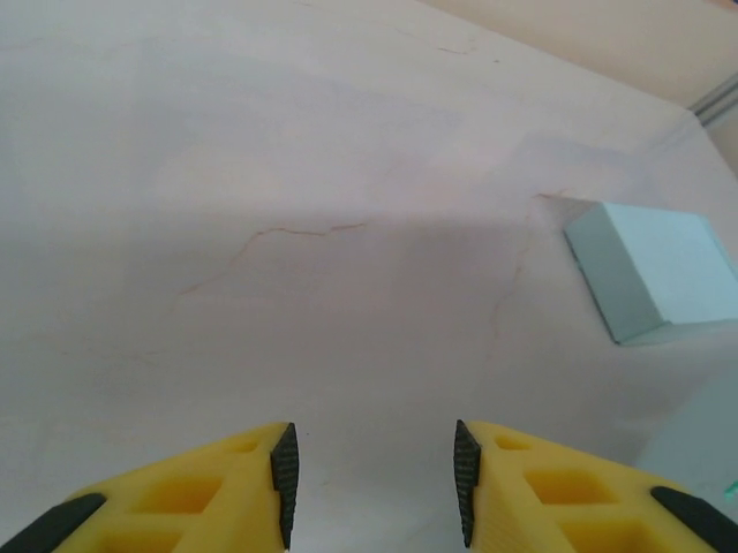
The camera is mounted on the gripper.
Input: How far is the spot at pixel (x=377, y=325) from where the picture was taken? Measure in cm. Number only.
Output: 25.0
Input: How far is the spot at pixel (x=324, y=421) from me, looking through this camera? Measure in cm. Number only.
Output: 21.2
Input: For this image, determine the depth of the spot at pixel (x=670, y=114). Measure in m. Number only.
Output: 0.647
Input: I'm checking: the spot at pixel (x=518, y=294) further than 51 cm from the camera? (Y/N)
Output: N.
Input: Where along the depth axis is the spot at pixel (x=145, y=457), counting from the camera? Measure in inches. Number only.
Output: 6.8
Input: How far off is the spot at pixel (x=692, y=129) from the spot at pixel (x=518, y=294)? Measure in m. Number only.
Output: 0.556
